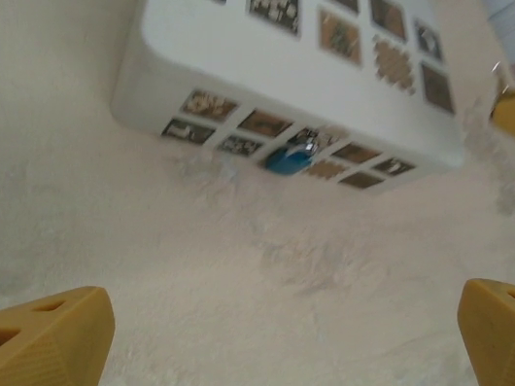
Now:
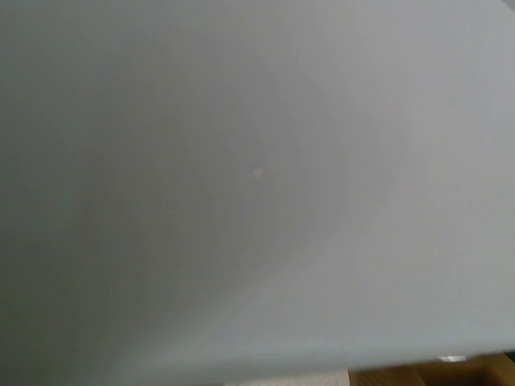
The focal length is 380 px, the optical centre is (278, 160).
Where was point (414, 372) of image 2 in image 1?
on the gripper
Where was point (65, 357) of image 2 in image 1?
on the gripper
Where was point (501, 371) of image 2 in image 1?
on the gripper
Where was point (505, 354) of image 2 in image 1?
on the gripper
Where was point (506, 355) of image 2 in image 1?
on the gripper
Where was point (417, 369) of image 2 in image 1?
on the gripper
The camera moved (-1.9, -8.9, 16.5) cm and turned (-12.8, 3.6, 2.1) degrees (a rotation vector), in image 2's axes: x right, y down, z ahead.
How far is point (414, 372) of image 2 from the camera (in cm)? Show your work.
Match in image 1: it moves with the camera, so can't triangulate
Estimated depth ~ 5.8 cm
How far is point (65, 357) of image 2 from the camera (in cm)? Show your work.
Match in image 1: it moves with the camera, so can't triangulate
Estimated depth ~ 3.9 cm
